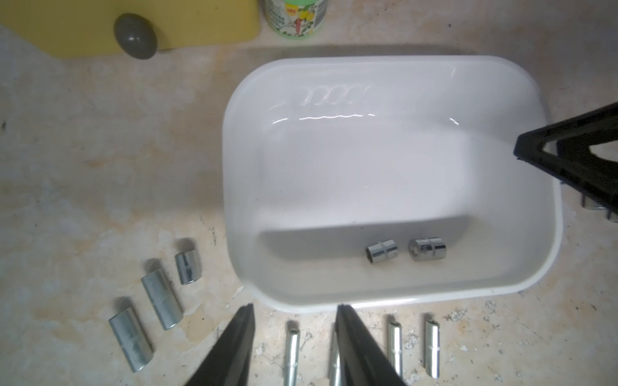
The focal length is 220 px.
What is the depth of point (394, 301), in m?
0.148
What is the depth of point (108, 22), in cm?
17.0
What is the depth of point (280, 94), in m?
0.178
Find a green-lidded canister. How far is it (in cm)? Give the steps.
Position in the image: (294, 18)
Edge pixels: (266, 19), (323, 19)
Size in pixels = 323 - 266 = 57 px
True size ≈ 5.4 cm
Depth = focal length * true size / size in pixels = 220 * 5.4 / 57 = 20.8 cm
